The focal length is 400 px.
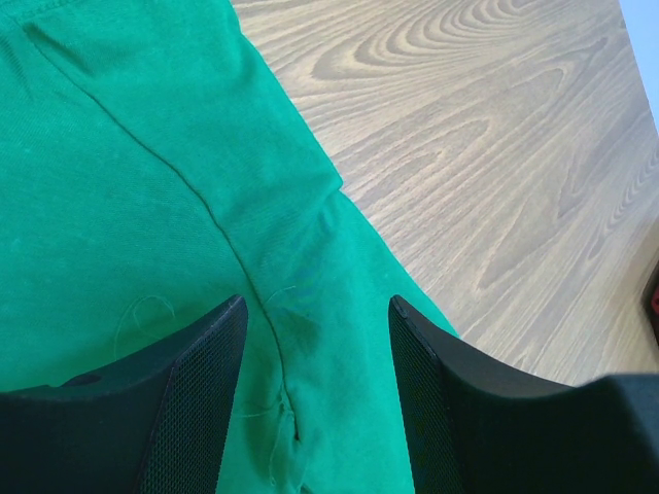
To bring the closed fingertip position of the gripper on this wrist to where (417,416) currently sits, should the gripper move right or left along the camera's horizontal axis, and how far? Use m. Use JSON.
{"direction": "right", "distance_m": 0.027}

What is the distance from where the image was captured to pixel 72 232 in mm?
143

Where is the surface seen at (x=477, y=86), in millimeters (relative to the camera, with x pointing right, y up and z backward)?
(109, 124, -302)

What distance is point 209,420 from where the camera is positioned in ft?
0.341

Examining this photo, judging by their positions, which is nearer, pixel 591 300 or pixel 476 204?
pixel 476 204

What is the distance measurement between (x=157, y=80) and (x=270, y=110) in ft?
0.162

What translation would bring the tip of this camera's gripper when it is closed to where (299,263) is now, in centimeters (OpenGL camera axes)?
(-0.9, 1.3, -3.9)

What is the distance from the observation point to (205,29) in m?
0.173

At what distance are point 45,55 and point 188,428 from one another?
14.1 centimetres

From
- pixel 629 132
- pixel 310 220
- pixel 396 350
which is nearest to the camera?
pixel 396 350

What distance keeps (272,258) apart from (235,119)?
64 millimetres

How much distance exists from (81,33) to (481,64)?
0.270 metres

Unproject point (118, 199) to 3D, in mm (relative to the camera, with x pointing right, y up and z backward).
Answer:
(-81, 20, -152)

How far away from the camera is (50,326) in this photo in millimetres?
137

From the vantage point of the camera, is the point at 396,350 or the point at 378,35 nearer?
the point at 396,350

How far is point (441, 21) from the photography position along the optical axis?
11.18 inches

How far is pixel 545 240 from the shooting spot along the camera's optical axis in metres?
0.337

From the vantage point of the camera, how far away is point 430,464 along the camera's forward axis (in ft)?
0.279

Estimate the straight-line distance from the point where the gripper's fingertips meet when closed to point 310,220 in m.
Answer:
0.056

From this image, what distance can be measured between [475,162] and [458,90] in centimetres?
5.3

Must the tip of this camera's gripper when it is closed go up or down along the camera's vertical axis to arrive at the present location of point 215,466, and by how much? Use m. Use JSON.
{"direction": "down", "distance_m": 0.040}

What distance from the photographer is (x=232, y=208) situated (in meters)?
0.174

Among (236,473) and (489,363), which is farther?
(236,473)

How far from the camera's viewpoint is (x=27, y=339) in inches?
5.24

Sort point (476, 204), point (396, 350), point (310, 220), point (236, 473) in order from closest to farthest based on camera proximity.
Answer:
point (396, 350), point (236, 473), point (310, 220), point (476, 204)

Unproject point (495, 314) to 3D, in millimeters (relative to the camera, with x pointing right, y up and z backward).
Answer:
(118, -45, -290)

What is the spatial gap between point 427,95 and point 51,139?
217 millimetres
